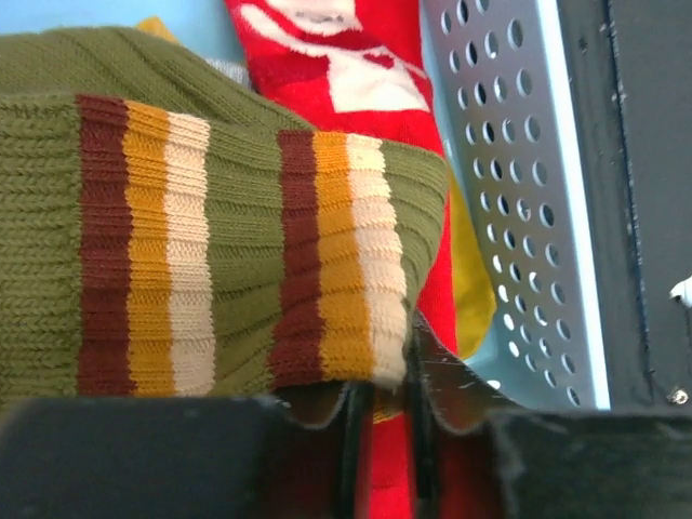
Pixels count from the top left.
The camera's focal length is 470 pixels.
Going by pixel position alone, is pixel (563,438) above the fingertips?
No.
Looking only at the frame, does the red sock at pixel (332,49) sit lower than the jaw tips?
No.
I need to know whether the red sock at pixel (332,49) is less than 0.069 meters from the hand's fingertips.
No.
